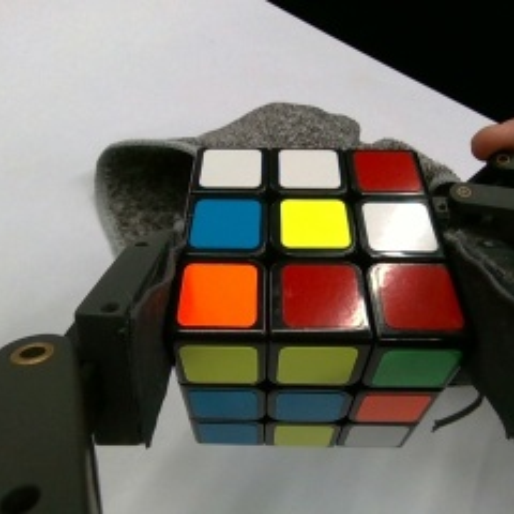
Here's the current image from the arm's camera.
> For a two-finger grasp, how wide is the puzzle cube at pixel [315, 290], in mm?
55mm
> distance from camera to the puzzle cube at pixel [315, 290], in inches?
3.6in
